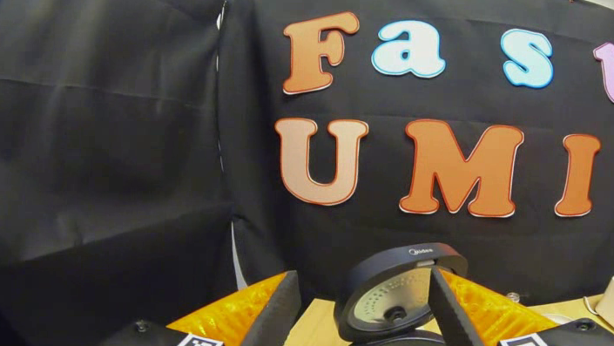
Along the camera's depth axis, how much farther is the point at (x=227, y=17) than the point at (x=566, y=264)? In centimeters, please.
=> 37.1 cm
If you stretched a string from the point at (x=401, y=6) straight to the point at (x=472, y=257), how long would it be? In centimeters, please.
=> 98.2 cm
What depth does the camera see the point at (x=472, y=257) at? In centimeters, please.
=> 72.6 cm
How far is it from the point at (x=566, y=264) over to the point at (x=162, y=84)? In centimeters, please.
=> 149.8 cm
